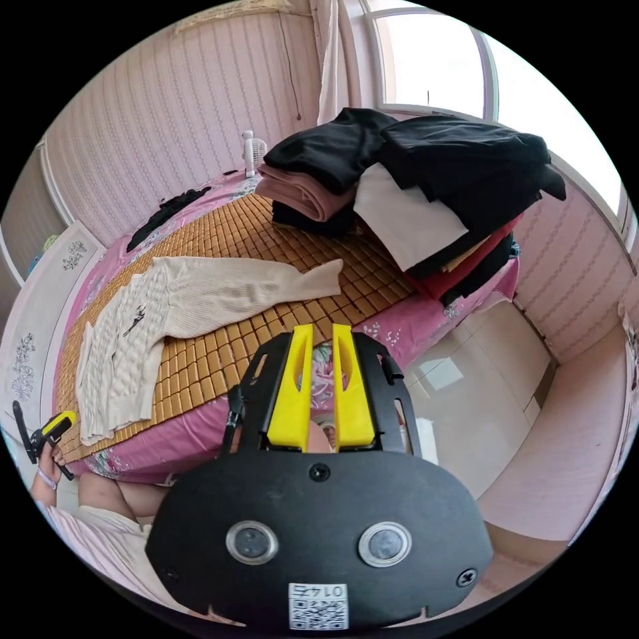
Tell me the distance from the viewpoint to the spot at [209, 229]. About 25.2 inches.
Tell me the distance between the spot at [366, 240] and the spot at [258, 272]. About 11.2 inches.
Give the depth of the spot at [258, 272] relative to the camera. About 16.7 inches.
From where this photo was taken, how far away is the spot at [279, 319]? About 13.9 inches.
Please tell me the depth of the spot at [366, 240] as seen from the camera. About 17.6 inches.
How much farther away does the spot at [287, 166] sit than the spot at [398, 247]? About 2.8 inches.
